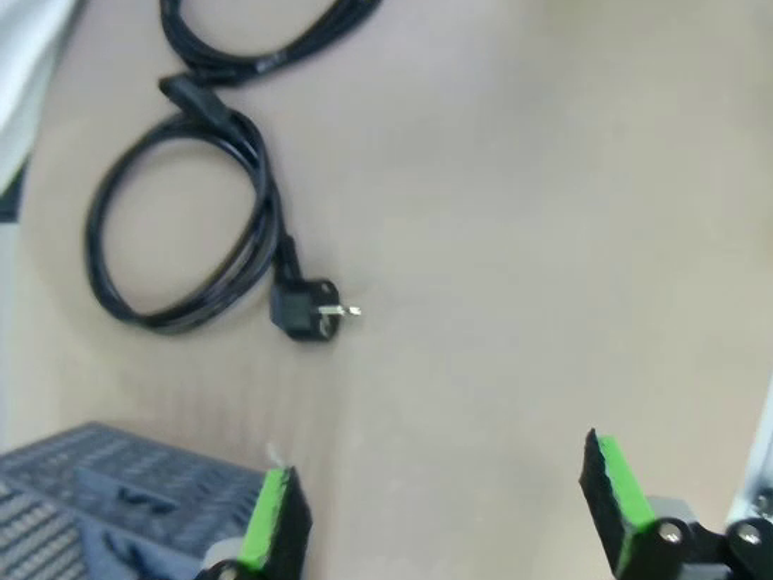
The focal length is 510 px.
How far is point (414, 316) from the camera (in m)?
0.314
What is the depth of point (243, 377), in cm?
31.8
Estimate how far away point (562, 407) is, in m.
0.322
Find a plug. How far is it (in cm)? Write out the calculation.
Location: (308, 309)
Endpoints: (315, 280), (315, 340)
Size in the image = 340 - 280 = 60 px
Actual size ≈ 3.5 cm
Depth = focal length * actual size / size in the image = 510 * 3.5 / 60 = 29.8 cm
